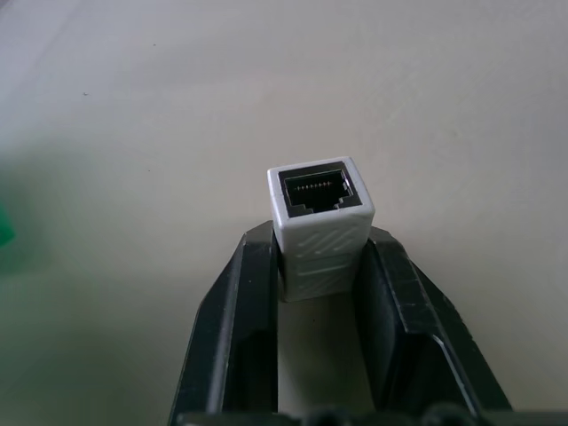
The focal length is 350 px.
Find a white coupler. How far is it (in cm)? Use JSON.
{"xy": [319, 214], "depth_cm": 7.3}
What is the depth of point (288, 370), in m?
0.087
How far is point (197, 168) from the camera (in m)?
0.132
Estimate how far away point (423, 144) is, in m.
0.127
